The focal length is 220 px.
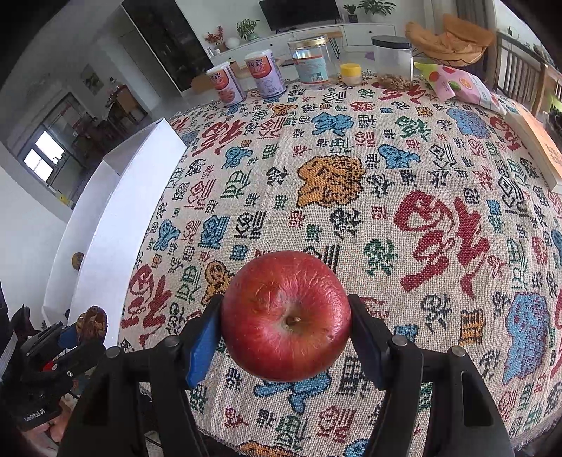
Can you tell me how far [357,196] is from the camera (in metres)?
0.240

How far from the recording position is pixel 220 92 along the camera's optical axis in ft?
1.423

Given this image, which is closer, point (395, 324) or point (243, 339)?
point (243, 339)

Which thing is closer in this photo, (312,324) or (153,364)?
(153,364)

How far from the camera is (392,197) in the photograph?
0.224 metres

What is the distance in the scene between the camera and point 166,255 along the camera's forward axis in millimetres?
295

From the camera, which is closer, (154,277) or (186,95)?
(154,277)

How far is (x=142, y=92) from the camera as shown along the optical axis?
272.5 cm

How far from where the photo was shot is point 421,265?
0.596 feet

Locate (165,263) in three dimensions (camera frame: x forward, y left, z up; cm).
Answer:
(28.8, 17.8, -3.3)

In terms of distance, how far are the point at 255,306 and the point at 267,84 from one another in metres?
0.492

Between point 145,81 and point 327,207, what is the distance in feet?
15.820

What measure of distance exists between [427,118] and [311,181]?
25.2cm

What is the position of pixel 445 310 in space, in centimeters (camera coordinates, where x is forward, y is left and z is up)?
(15.4, -15.2, -6.5)

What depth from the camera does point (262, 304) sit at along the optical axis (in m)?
0.087

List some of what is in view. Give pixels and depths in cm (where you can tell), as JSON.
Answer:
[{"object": "red apple", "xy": [285, 316], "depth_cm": 8.7}, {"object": "brown fruit", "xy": [92, 323]}, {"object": "book", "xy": [537, 144]}, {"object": "pink snack bag", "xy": [460, 86]}]

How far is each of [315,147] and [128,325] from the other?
16.04 inches

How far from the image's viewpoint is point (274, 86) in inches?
15.83
